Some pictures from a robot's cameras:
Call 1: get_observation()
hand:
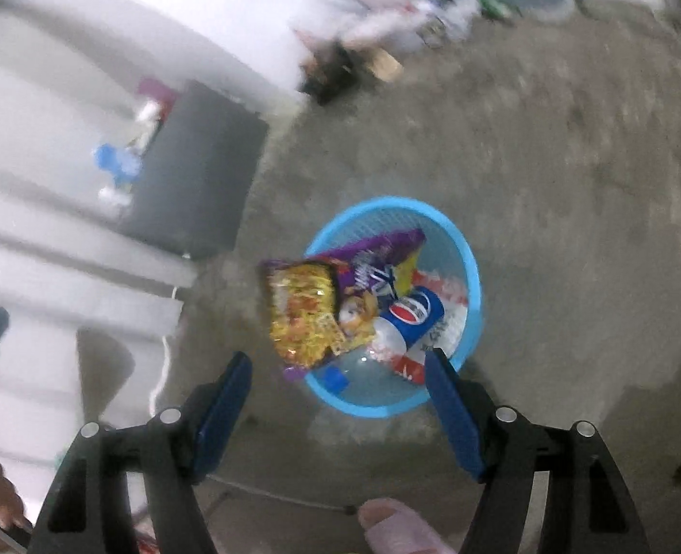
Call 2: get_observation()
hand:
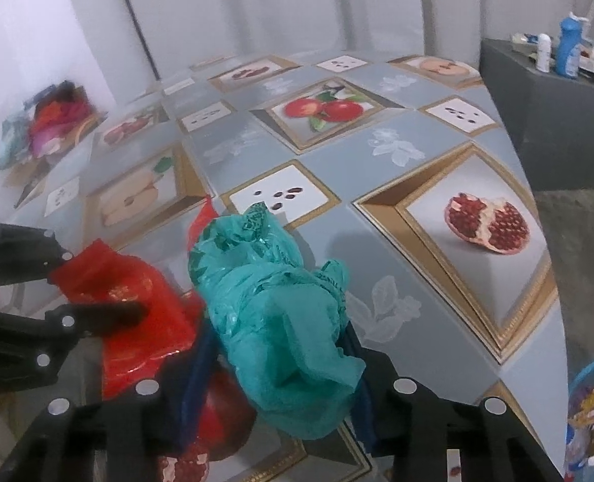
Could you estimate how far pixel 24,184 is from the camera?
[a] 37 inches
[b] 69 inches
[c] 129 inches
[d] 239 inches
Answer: a
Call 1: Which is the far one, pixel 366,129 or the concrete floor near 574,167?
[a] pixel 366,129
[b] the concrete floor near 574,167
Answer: a
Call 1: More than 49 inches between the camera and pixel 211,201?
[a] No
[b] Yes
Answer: a
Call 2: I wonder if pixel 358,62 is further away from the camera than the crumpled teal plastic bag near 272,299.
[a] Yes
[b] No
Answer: a
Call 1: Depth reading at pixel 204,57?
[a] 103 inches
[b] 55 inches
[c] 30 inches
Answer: c
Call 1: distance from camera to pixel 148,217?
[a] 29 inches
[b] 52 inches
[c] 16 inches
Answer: a
